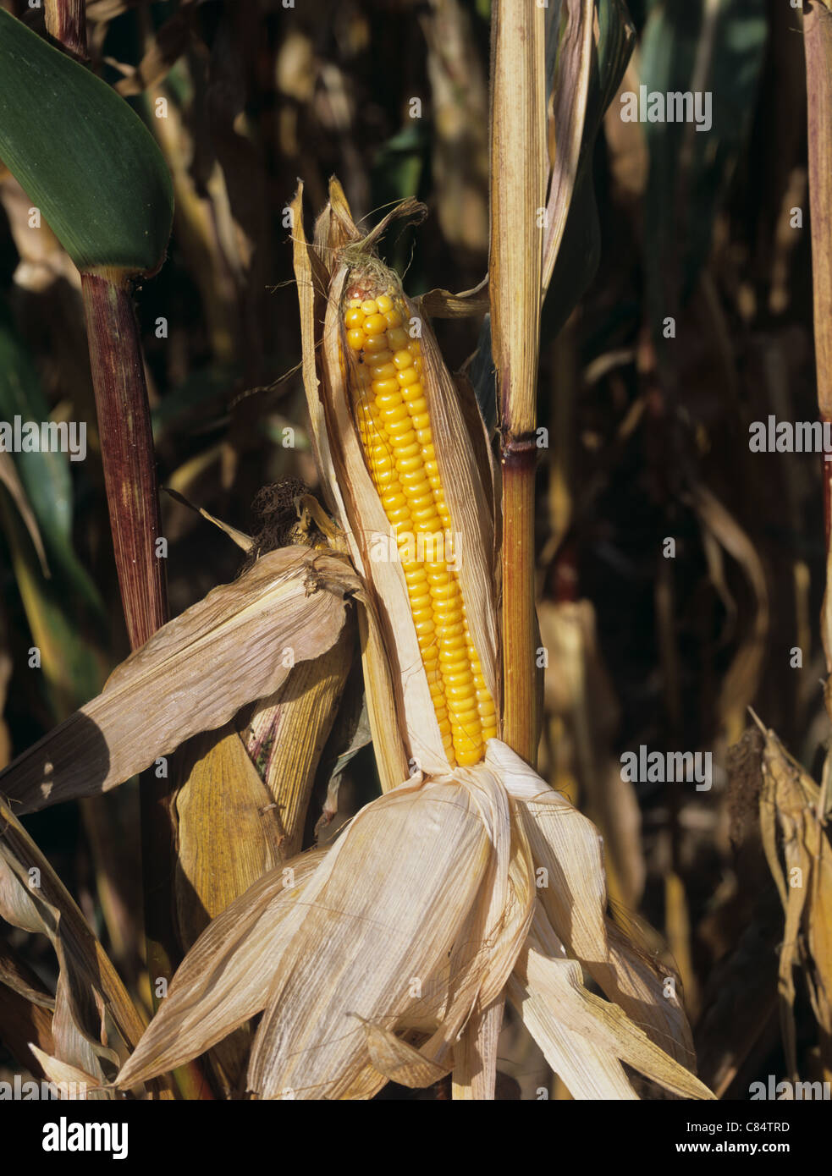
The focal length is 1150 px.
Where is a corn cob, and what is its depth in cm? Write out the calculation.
Pixel: (416, 510)
Edge pixels: (364, 281), (473, 761)
Size in the image = √((473 - 364)² + (761 - 281)²) = 492 px
Real size ≈ 18.5 cm
Depth = focal length · real size / size in the image = 1150 · 18.5 / 492 = 43.2 cm
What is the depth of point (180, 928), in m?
0.467
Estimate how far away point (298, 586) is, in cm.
43.6
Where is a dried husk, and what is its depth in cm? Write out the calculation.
Pixel: (362, 497)
Edge pixels: (334, 181), (443, 769)
Size in the image = √((443 - 334)² + (769 - 181)²) = 598 px
Real size ≈ 22.7 cm
Depth = focal length · real size / size in the image = 1150 · 22.7 / 598 = 43.7 cm
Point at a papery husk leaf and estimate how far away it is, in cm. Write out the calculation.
Pixel: (308, 350)
Edge pixels: (299, 186), (339, 518)
Size in the image = √((339 - 299)² + (518 - 186)²) = 334 px
Real size ≈ 12.2 cm
Depth = focal length · real size / size in the image = 1150 · 12.2 / 334 = 42.0 cm
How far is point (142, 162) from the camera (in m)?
0.384
